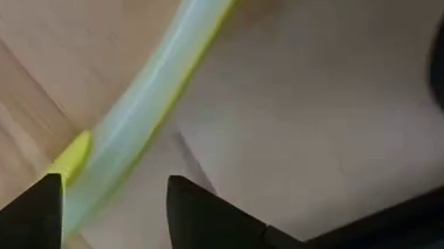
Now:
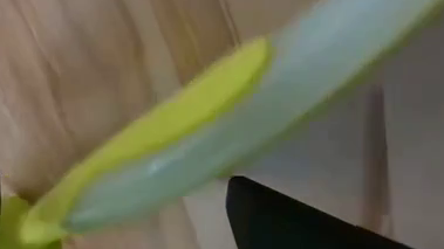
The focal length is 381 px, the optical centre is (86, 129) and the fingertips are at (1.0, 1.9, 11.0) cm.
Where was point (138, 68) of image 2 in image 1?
[15, 153]
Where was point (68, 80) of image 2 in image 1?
out of view
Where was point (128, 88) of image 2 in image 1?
[12, 166]
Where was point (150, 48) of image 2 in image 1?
[18, 138]
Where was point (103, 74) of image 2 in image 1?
out of view
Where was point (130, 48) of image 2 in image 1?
[6, 142]
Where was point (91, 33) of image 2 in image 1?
out of view
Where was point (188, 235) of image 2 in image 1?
out of view
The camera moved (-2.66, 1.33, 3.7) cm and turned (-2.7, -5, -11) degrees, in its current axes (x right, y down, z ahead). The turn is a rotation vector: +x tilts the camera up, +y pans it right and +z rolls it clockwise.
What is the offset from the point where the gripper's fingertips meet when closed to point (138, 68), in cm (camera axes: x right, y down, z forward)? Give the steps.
Same point in image 1: (15, 153)
Lens distortion: small
With the camera's turn undone = (15, 153) rotated by (2.7, 5, 11) degrees = (47, 124)
Parallax in x = 47 - 138 = -91 px
Pixels from centre = 47 - 86 = -39 px
Depth = (focal length · move right - pixels from centre · move ahead) / parallax = (381 · (-2.66) - (-39) · 3.7) / (-91) = (-1013.46 - (-144.3)) / (-91) = -869.16 / (-91) = 9.6 cm
Right of the camera = (x - centre x) · depth / focal length = (138 - 86) · 9.6 / 381 = 1.3 cm
Down from the camera = (y - centre y) · depth / focal length = (68 - 129) · 9.6 / 381 = -1.5 cm
From the fingertips = (right, down, depth) - fingertips = (1.3, -1.5, 9.6) - (1.0, 1.9, 11.0) = (0.3, -3.4, -1.4) cm
Between the fingers? no
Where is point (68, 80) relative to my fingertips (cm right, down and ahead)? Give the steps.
Same point in image 1: out of view, so can't triangulate
Depth ≈ 10.0 cm
Right of the camera = (x - centre x) · depth / focal length = (68 - 86) · 10.0 / 381 = -0.5 cm
Down from the camera = (y - centre y) · depth / focal length = (80 - 129) · 10.0 / 381 = -1.3 cm
From the fingertips = (right, down, depth) - fingertips = (-0.5, -1.3, 10.0) - (1.0, 1.9, 11.0) = (-1.5, -3.2, -1.0) cm
Between the fingers? no
